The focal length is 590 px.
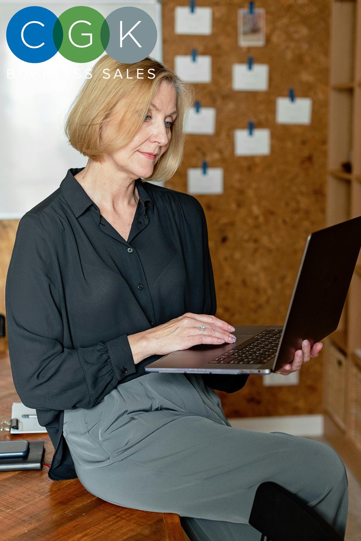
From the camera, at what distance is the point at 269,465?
4.17 feet

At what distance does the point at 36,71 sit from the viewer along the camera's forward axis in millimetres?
2844

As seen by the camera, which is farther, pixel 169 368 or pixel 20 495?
pixel 20 495

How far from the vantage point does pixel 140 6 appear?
285 centimetres

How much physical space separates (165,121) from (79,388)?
0.77 metres

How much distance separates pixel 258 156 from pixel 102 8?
107cm

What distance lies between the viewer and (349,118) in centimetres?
318

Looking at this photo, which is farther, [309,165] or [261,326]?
[309,165]

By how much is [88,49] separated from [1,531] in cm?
224

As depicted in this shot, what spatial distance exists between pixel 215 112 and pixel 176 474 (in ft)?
7.15

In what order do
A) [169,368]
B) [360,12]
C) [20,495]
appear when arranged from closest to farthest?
1. [169,368]
2. [20,495]
3. [360,12]

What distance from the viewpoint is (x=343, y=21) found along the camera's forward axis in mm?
3055

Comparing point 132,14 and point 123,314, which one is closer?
point 123,314

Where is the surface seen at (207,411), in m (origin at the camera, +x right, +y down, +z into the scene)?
(0.07, 0.36, 1.51)

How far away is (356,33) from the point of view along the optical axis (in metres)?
3.02

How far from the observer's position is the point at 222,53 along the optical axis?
9.86 ft

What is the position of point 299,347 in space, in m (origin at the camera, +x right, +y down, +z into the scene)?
(0.27, 0.18, 1.34)

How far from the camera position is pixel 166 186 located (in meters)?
3.14

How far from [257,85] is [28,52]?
3.81 ft

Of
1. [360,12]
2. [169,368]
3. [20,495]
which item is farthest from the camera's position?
[360,12]

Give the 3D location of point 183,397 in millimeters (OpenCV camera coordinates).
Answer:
(9, 321, 1487)

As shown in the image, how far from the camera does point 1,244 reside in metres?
2.98

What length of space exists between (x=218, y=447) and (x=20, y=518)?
1.56 feet
